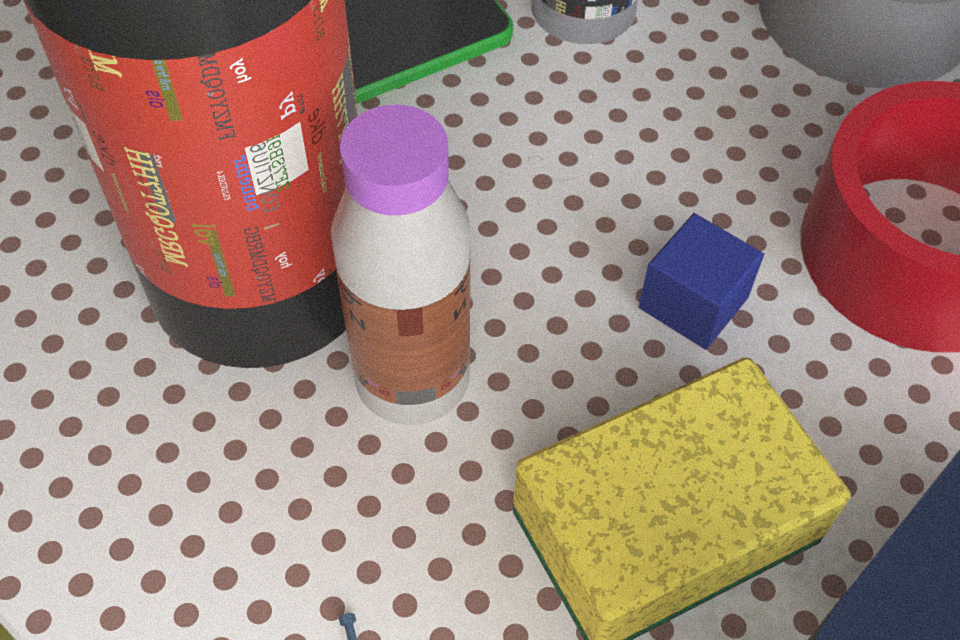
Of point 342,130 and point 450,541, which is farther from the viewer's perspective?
point 450,541

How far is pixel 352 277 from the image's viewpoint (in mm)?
345

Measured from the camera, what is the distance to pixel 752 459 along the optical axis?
14.34 inches

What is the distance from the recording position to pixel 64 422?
0.41 metres

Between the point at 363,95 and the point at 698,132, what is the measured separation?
0.14 m

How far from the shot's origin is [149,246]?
37.2 cm

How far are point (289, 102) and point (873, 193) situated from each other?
0.26 meters

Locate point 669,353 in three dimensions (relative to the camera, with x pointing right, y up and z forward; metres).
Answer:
(0.071, -0.013, 0.430)

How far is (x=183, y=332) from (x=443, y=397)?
0.10 m

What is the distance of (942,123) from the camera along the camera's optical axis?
449 mm

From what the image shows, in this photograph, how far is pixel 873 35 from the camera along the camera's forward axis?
0.48 metres

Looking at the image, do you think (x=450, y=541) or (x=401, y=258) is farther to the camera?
(x=450, y=541)

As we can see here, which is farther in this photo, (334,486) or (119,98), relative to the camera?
(334,486)

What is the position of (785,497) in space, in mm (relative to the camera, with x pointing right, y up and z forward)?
(95, -55, 357)

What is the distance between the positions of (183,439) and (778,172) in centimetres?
26.3

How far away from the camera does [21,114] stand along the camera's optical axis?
1.617 ft

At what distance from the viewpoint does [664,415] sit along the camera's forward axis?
14.66 inches

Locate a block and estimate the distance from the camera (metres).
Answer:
(699, 280), 0.411 metres
